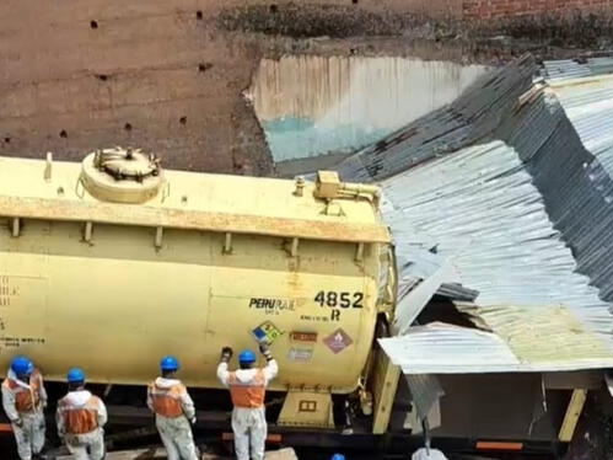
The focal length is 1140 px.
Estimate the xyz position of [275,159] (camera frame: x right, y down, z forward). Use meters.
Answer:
(-0.36, -0.83, 13.46)

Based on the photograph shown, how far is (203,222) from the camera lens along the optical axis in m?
9.21

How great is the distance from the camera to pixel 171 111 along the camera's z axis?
42.9ft

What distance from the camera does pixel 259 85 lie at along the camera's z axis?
13.1 m

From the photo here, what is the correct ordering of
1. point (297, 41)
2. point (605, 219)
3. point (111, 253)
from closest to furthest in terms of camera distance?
point (111, 253) → point (605, 219) → point (297, 41)

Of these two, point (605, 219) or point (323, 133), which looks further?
point (323, 133)

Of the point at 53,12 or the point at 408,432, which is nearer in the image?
the point at 408,432

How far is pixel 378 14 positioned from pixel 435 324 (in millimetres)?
4511

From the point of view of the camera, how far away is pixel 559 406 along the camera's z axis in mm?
10156

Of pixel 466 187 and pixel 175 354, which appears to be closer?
pixel 175 354

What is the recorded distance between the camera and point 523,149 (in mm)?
12242

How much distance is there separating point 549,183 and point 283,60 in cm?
339

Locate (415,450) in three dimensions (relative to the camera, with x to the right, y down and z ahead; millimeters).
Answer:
(956, 1929, 9970)

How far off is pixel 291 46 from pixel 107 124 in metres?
2.29

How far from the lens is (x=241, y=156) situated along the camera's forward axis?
13.5m

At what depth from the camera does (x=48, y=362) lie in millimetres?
9382

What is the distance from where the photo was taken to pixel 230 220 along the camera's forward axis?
927cm

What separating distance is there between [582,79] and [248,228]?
202 inches

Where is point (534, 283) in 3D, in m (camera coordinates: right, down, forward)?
(2.13, 0.50, 10.61)

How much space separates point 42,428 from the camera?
30.7 ft

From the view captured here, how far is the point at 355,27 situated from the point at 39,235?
5.25 metres

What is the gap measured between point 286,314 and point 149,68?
451 centimetres

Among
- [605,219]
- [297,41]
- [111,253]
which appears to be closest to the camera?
[111,253]
